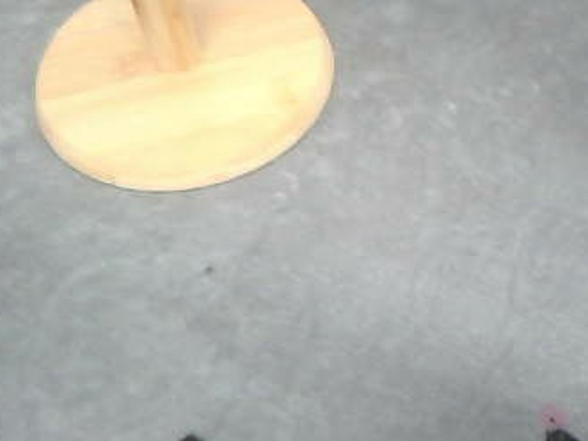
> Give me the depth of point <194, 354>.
33.2 centimeters
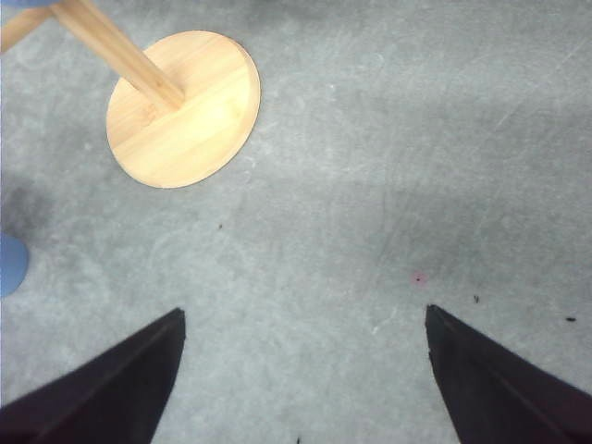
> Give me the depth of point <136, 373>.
9.4 centimeters
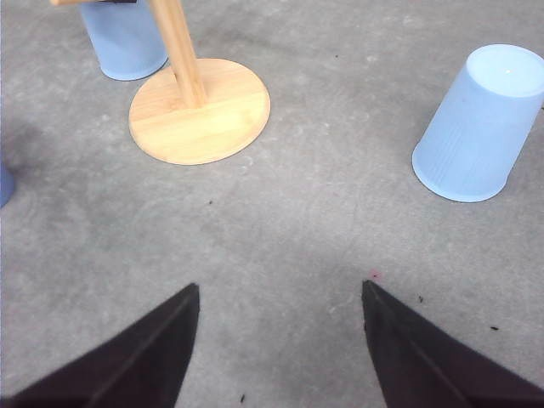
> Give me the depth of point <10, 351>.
29.0 centimeters
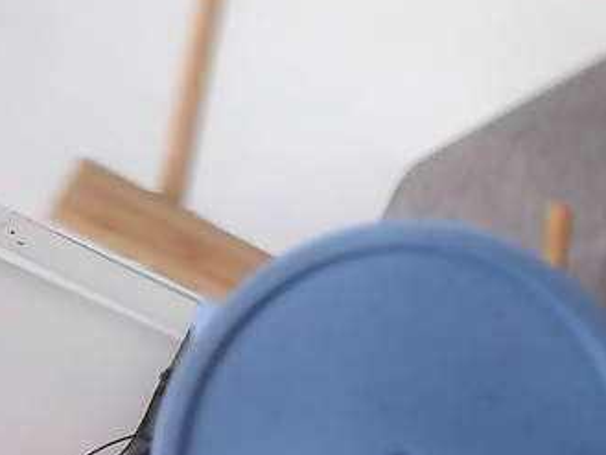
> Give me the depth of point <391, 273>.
9.0 centimeters
